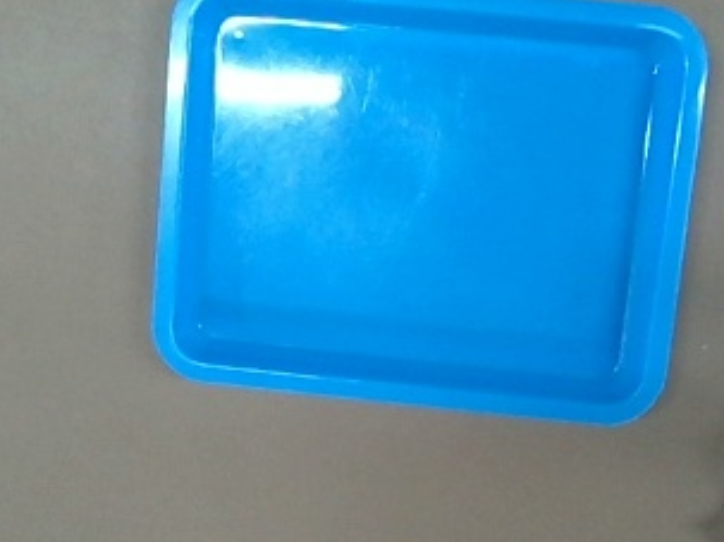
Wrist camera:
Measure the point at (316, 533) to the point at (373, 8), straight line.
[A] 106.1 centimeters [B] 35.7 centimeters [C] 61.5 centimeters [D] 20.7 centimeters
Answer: B
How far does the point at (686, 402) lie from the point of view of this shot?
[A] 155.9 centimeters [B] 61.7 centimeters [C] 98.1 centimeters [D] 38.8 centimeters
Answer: B
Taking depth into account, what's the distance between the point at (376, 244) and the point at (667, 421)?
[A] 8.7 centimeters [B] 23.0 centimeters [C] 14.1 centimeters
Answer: B
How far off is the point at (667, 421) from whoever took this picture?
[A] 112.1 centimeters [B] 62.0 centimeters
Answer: B
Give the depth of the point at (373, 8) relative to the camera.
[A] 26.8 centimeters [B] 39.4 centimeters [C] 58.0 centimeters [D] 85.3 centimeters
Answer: C
